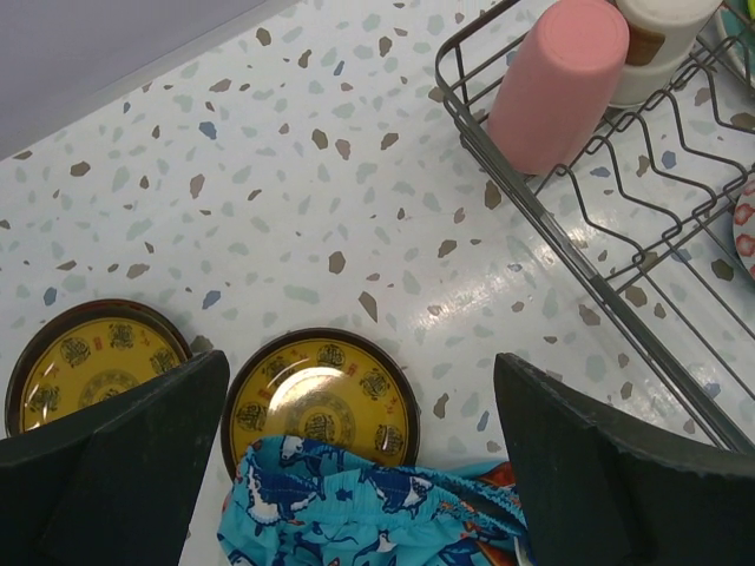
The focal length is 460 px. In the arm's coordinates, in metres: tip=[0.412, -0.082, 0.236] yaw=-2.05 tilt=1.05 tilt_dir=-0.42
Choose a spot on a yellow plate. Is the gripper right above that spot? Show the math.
Yellow plate: at (319, 383)
Spot straight below the gripper: (398, 373)
Offset right in the picture ≈ -0.063 m
Offset up in the picture ≈ -0.008 m
Picture right, in the arm's axes = (cos(yaw), sin(yaw)) = (cos(-2.05), sin(-2.05)) = (-0.461, -0.887)
Picture up, in the arm's axes = (-sin(yaw), cos(yaw)) = (0.887, -0.461)
Move = offset right × picture right + offset up × picture up = -0.063 × (-0.461, -0.887) + (-0.008) × (0.887, -0.461) = (0.022, 0.060) m
Target = tip + move = (0.412, -0.082) + (0.022, 0.060) = (0.434, -0.022) m
Distance to move = √(0.022² + 0.060²) = 0.064 m
Lined up (within 0.02 m)? 0.064 ≥ 0.02, so no
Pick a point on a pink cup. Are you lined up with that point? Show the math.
Pink cup: at (559, 83)
Spot straight below the gripper: (398, 373)
Offset right in the picture ≈ 0.100 m
Offset up in the picture ≈ 0.163 m
Picture right, in the arm's axes = (cos(yaw), sin(yaw)) = (cos(-2.05), sin(-2.05)) = (-0.461, -0.887)
Picture up, in the arm's axes = (-sin(yaw), cos(yaw)) = (0.887, -0.461)
Move = offset right × picture right + offset up × picture up = 0.100 × (-0.461, -0.887) + 0.163 × (0.887, -0.461) = (0.098, -0.164) m
Target = tip + move = (0.412, -0.082) + (0.098, -0.164) = (0.510, -0.246) m
Distance to move = √(0.098² + (-0.164)²) = 0.191 m
Lined up (within 0.02 m)? 0.191 ≥ 0.02, so no
